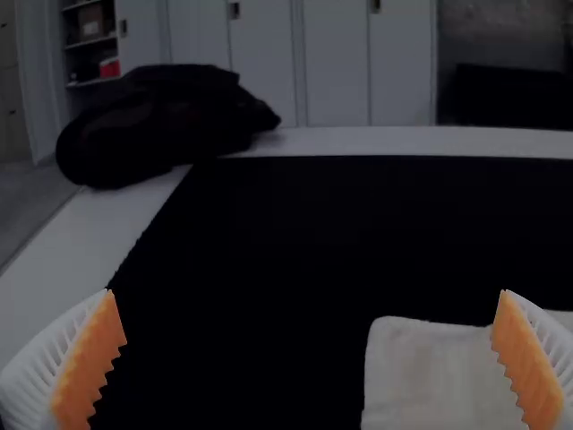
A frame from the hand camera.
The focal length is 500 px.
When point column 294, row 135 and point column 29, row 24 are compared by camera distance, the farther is point column 29, row 24.
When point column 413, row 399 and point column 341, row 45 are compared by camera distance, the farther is point column 341, row 45.
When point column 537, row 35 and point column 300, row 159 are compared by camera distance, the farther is point column 537, row 35.
